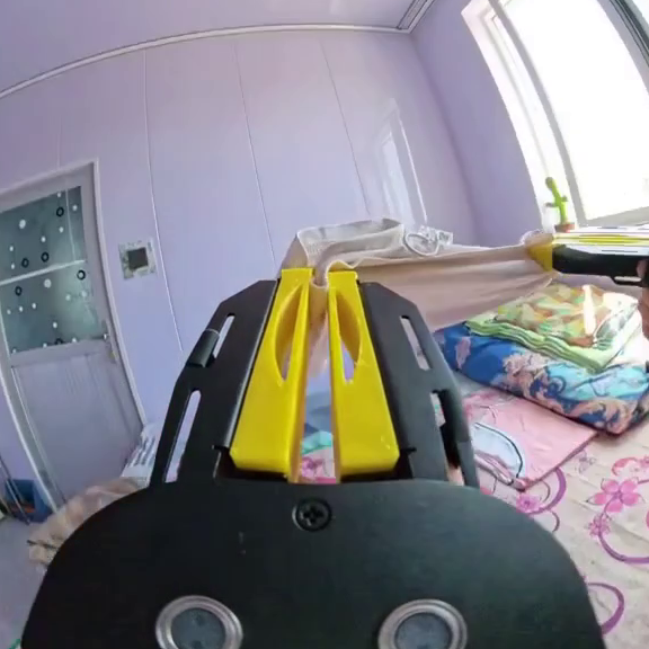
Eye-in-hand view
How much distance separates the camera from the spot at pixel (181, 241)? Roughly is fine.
about 2.0 m
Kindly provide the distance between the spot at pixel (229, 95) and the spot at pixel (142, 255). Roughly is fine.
about 1.4 m
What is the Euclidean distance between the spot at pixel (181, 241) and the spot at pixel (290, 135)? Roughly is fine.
about 1.1 m
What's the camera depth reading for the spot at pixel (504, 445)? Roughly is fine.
about 1.1 m
